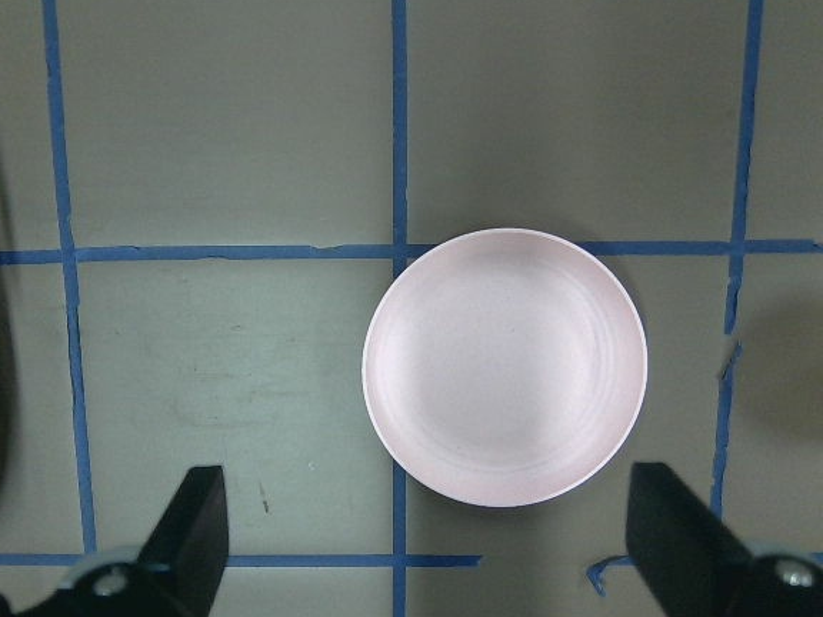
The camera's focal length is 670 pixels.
Prompt: Is the plate at column 506, row 354 left or right of the gripper, and by how much, in millimetres?
Response: right: 74

Prompt: Would the plate at column 506, row 354 remain out ahead of the end effector after it moves 200mm forward? Answer yes or no.
Response: yes

